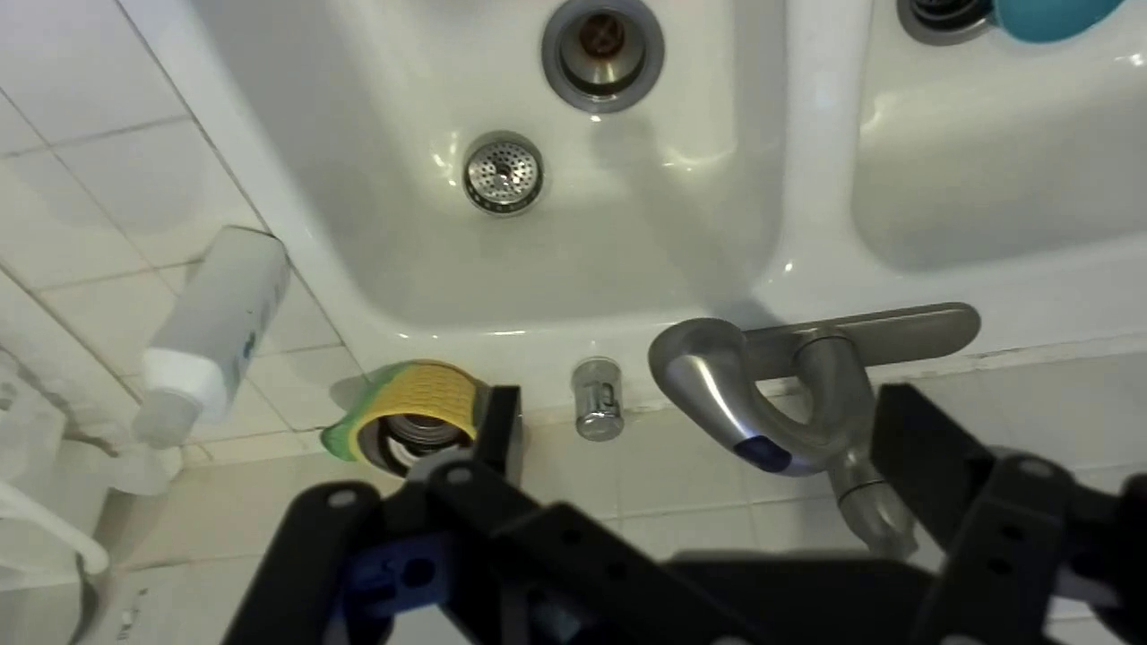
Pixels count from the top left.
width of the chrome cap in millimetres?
41 mm
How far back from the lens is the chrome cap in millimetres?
554 mm
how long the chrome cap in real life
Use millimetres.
75 mm
